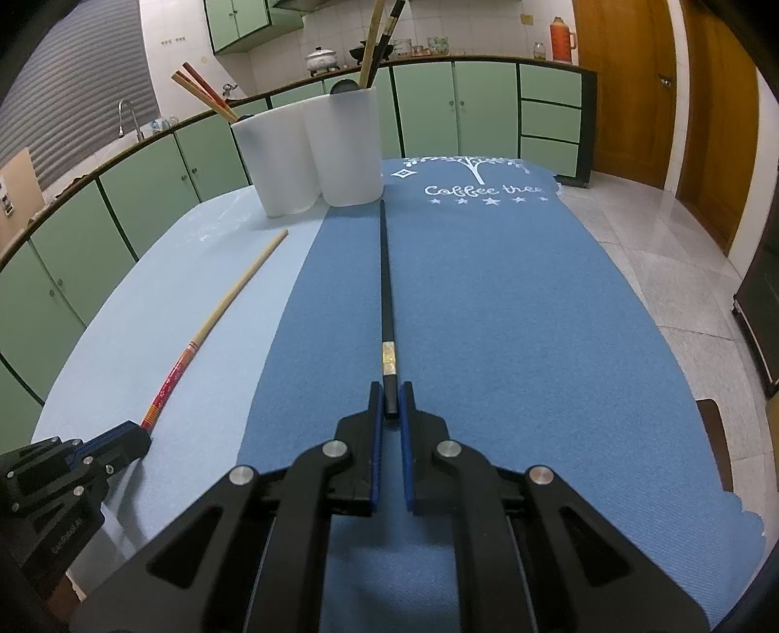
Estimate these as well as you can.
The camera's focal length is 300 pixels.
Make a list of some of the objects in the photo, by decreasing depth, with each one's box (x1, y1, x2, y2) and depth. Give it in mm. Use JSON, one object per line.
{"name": "green cabinet", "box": [324, 68, 402, 159], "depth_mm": 1716}
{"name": "green cabinet", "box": [270, 81, 325, 108], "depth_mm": 1534}
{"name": "green cabinet", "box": [393, 62, 458, 157], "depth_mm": 1385}
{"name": "green cabinet", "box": [175, 115, 249, 201], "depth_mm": 1268}
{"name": "green cabinet", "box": [454, 61, 519, 158], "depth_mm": 1257}
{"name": "white plastic cup", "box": [232, 102, 321, 218], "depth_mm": 246}
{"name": "white plastic cup", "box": [302, 88, 384, 207], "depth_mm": 237}

